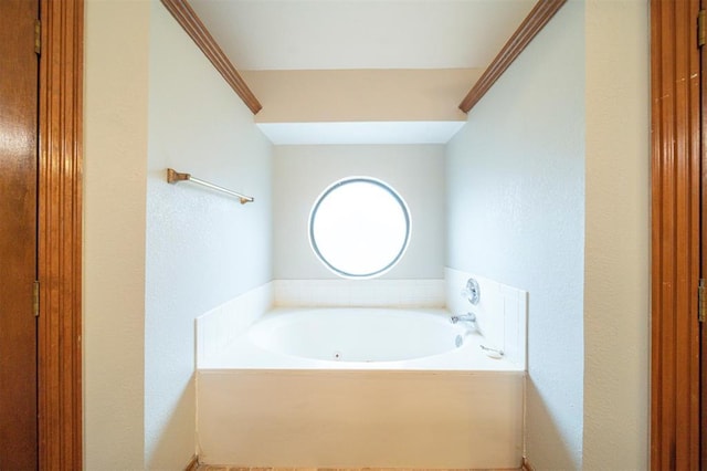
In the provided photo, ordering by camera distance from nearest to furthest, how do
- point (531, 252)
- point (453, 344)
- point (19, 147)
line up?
point (19, 147) < point (531, 252) < point (453, 344)

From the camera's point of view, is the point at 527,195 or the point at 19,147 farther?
the point at 527,195

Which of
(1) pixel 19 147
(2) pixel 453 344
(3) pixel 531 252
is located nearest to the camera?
(1) pixel 19 147

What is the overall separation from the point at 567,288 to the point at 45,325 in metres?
1.74

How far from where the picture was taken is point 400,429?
1270 millimetres

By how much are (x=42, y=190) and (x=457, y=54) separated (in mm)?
2082

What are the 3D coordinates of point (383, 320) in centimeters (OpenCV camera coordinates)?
(24, 66, 222)

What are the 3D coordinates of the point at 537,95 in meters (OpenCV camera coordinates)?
(0.74, -0.56, 1.14)

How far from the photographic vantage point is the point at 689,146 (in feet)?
2.90

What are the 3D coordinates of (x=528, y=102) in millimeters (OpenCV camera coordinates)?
(738, -561, 1197)

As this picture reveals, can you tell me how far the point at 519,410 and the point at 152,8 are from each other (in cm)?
214

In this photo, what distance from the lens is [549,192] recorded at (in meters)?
1.07

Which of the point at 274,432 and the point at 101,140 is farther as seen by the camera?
the point at 274,432

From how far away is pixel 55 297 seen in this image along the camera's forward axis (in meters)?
0.92

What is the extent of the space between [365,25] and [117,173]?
4.54 feet

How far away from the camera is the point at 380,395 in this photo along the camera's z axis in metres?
1.27

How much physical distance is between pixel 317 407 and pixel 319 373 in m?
0.15

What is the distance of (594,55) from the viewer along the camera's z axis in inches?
36.2

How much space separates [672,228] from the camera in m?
0.90

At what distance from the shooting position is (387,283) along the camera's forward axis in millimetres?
2402

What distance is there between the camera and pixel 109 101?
3.15 feet

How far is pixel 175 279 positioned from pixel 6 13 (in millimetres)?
930

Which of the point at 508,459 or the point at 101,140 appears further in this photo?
the point at 508,459
